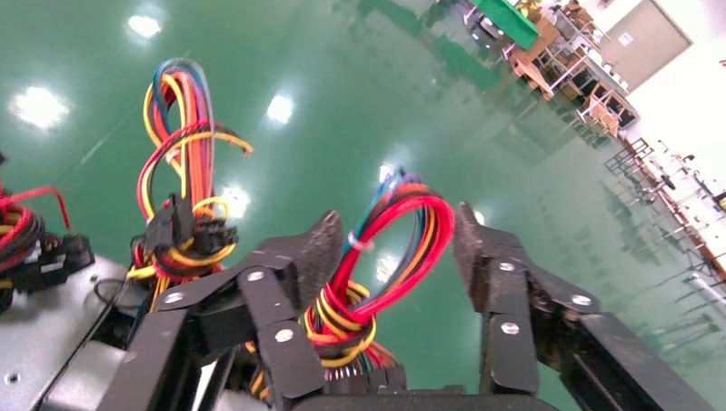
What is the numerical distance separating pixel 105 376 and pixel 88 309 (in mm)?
36

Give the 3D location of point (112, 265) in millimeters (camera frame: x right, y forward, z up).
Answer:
(-140, 223, -33)

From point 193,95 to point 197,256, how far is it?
98 millimetres

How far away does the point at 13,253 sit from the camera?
17.7cm

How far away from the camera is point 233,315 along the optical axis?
10.4cm

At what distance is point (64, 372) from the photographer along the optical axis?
0.186m

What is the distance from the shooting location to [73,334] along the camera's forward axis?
196mm

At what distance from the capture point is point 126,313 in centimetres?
21.4

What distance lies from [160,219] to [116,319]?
0.249ft

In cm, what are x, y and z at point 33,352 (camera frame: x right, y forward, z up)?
(-15.2, 18.5, -6.8)

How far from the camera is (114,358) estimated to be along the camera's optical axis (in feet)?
0.657

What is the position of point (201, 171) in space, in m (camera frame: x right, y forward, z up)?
(-0.087, 0.215, 0.018)

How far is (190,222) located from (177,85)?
96 mm

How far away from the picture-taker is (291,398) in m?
0.072

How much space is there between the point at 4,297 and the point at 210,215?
0.316ft

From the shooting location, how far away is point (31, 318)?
191mm

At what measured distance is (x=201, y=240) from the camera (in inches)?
7.11
